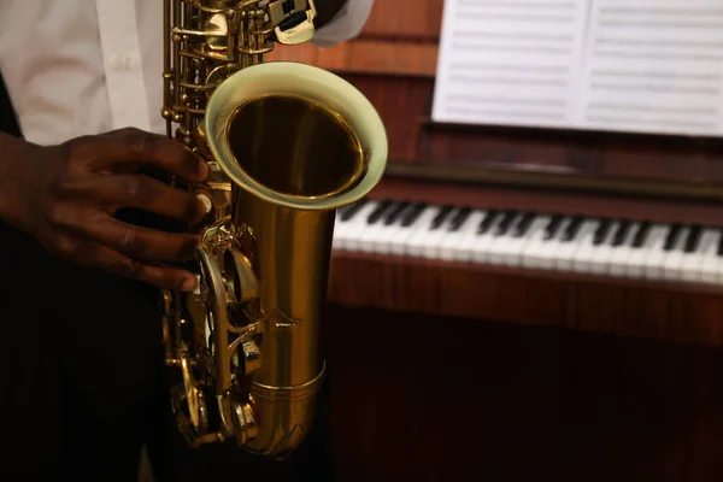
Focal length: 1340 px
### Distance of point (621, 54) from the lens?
Close to 221.6 cm.

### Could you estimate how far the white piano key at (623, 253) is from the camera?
Its depth is about 205.1 cm.

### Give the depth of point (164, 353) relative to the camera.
It's 195.4 cm away.

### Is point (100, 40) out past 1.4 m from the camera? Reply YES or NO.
YES.

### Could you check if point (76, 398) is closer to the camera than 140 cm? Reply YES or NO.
NO.

